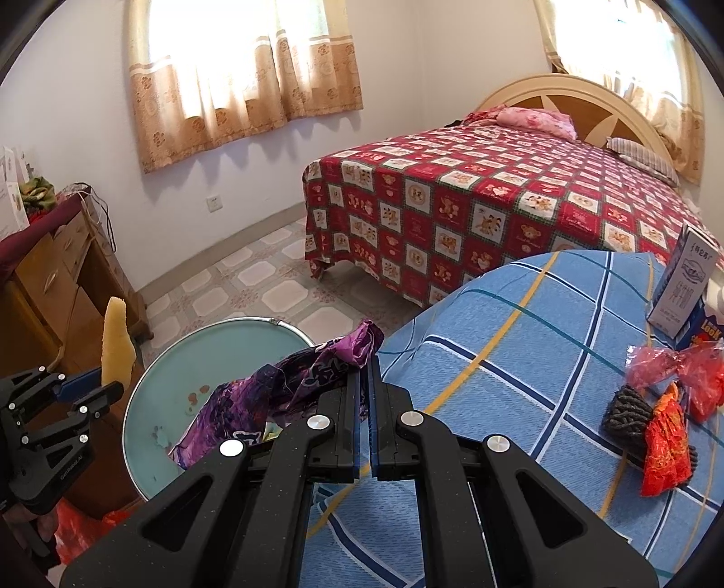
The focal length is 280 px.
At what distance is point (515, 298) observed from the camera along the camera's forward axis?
0.240 meters

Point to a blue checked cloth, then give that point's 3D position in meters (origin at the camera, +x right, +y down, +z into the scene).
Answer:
(520, 362), at (0.127, 0.052, 0.189)

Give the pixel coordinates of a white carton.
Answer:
[685,285]

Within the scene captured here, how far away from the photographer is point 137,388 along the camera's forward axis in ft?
0.708

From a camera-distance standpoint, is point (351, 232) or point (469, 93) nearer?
point (351, 232)

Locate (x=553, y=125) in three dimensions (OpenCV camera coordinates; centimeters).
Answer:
(129.9, -114.2, 125.3)

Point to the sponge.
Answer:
[117,343]

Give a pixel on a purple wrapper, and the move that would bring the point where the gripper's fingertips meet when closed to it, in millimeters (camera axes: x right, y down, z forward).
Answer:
(289,389), offset (-30, 2, -19)

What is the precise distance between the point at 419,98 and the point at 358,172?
7.086ft

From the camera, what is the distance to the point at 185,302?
4.315ft

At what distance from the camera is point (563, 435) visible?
139 mm

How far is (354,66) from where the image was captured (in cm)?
147.8

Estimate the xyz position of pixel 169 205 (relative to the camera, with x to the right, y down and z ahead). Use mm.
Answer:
(-1051, -506, 1231)

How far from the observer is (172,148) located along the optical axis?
104.5 centimetres

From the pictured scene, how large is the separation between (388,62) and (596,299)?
2.476 m

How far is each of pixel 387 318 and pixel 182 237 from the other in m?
1.254

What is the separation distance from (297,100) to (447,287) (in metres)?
1.399

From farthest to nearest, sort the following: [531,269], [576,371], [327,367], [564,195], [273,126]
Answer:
[273,126] → [564,195] → [531,269] → [576,371] → [327,367]

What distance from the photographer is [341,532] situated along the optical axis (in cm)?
11.8

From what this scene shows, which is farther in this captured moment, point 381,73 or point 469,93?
point 469,93

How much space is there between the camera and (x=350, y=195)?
0.860m

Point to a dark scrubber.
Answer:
[626, 412]

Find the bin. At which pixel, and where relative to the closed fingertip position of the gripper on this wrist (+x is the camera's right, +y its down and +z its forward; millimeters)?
(180, 362), offset (-205, 39, 139)
